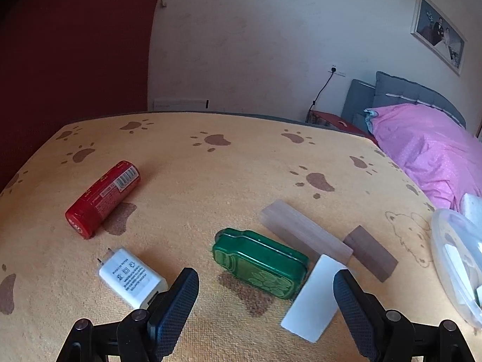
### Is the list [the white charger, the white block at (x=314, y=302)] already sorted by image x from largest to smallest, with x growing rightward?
no

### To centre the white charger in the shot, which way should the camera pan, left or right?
left

